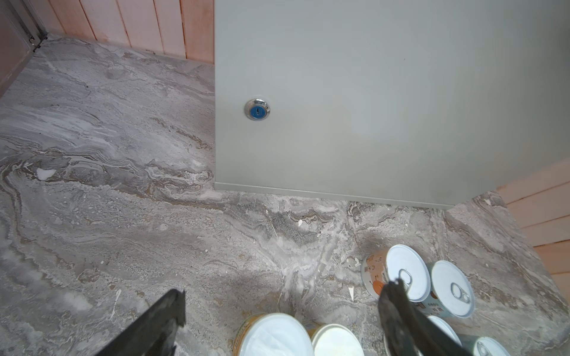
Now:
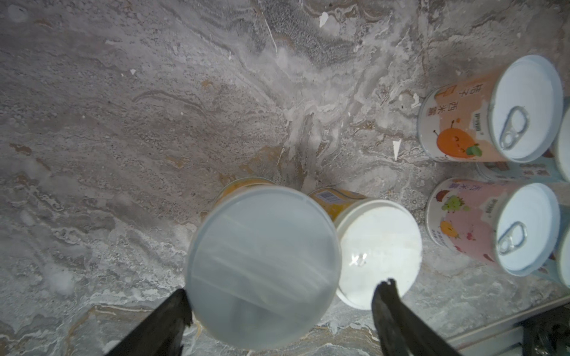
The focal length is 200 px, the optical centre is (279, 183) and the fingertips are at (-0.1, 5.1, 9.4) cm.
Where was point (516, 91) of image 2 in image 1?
[397, 261]
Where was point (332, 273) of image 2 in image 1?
out of view
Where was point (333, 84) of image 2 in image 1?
[307, 254]
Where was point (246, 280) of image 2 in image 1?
out of view
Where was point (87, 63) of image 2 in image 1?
[186, 247]
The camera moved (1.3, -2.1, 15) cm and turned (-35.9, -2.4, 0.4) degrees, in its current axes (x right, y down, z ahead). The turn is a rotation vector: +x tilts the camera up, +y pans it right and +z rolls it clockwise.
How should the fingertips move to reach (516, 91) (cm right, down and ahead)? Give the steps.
Match in image 1: (397, 261)
Lens distortion: small
Without the rotation = (397, 261) rotated by (35.9, 2.4, -0.4) degrees = (404, 130)
Parallax in x = 404 - 516 = -112 px
Pixels from centre = 404 - 279 = 125 px
Depth = (focal length * move right - pixels from centre * move ahead) / parallax = (200 * 1.3 - 125 * 15) / (-112) = (260 - 1875) / (-112) = -1615 / (-112) = 14.4 cm
Right of the camera ≈ 17.1 cm
Down from the camera ≈ -6.3 cm
From the fingertips = (right, down, depth) - fingertips = (17.1, -6.3, 14.4) - (-0.1, 5.1, 9.4) = (17.2, -11.4, 5.0) cm
Would closing now pinch that exact spot? no
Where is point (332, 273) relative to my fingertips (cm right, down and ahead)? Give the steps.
Match in image 1: out of view, so can't triangulate
Depth ≈ 10.3 cm
Right of the camera ≈ 2.8 cm
Down from the camera ≈ 4.3 cm
From the fingertips = (right, down, depth) - fingertips = (2.8, 4.3, 10.3) - (-0.1, 5.1, 9.4) = (2.9, -0.8, 0.9) cm
Would closing now pinch that exact spot? maybe
